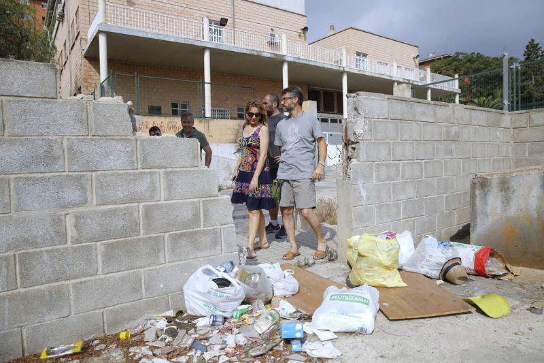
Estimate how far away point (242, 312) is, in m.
3.195
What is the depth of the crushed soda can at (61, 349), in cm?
268.0
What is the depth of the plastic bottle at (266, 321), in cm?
298.2
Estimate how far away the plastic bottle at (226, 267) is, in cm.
336.5
